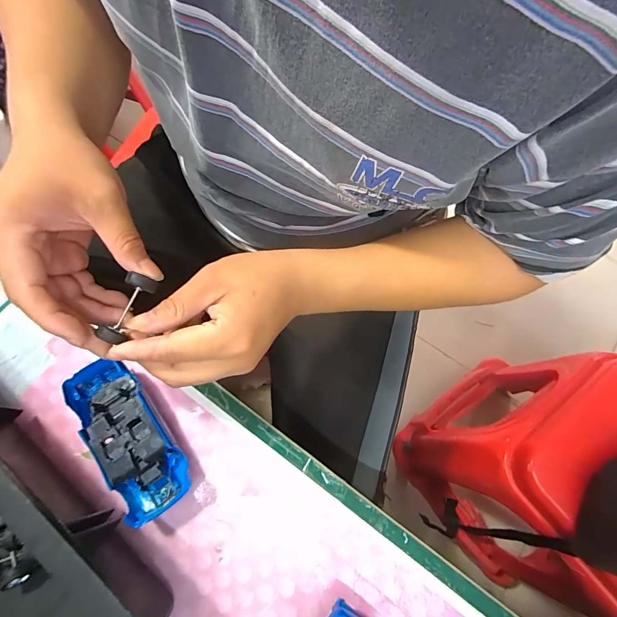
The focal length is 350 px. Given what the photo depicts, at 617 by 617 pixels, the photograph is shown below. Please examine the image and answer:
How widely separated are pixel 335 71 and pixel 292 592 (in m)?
0.37

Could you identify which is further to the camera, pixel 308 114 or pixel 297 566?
pixel 297 566

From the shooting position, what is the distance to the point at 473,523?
2.605ft

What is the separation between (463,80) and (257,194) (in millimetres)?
196

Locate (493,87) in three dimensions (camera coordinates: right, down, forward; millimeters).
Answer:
(89, -107, 170)

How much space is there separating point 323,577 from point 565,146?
1.116ft

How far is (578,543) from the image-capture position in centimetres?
46.5

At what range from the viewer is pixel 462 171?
0.22m

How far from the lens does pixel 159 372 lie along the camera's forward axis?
239 millimetres

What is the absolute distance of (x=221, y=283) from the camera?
9.49 inches

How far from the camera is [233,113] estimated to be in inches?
10.27

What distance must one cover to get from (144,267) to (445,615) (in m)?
0.35

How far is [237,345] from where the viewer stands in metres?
0.23

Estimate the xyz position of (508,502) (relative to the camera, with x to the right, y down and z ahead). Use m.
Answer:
(0.317, 0.307, 0.558)

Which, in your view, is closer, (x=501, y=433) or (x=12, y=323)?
(x=12, y=323)

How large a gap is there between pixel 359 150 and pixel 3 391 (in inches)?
14.68

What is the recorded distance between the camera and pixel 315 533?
0.29m

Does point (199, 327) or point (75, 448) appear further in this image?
point (75, 448)

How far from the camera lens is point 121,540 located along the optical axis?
0.926ft

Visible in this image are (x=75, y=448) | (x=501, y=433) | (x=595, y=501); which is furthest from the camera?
(x=501, y=433)

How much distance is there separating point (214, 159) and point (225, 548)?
322 mm

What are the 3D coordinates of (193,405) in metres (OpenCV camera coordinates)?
(-0.105, 0.089, 0.323)

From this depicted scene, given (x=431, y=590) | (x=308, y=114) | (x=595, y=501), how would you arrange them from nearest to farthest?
(x=308, y=114), (x=431, y=590), (x=595, y=501)
